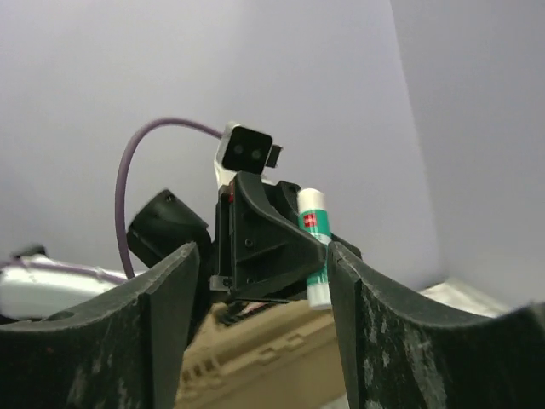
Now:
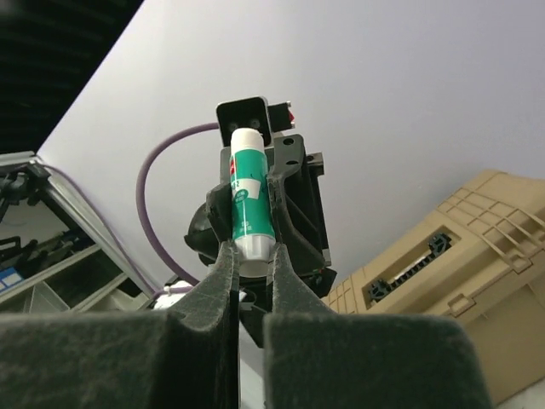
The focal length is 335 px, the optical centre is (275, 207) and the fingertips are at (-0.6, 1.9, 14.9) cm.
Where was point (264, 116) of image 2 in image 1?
[266, 152]
